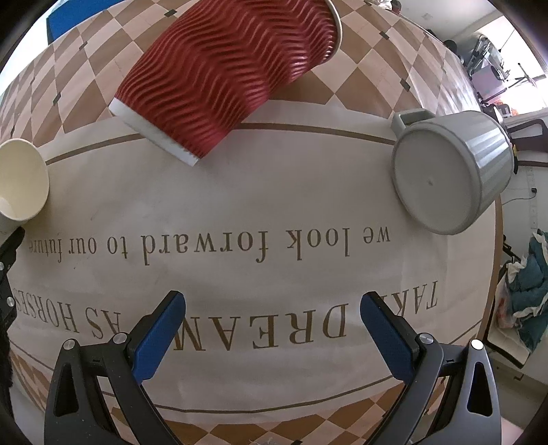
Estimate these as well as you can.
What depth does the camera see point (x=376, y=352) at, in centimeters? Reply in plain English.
Point (x=376, y=352) has a depth from the camera of 15.1 cm.
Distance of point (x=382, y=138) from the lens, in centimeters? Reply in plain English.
The distance between the lens and point (x=382, y=138) is 14.1 cm.
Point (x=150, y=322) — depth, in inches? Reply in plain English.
Measured from the camera, point (x=150, y=322) is 3.0 in away.
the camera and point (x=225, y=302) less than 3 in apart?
No
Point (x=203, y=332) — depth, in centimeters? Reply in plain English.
Point (x=203, y=332) sits 12.8 cm from the camera.
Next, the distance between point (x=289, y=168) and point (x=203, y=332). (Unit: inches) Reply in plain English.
Straight-line distance, point (x=289, y=168) to point (x=203, y=332): 4.9 in.
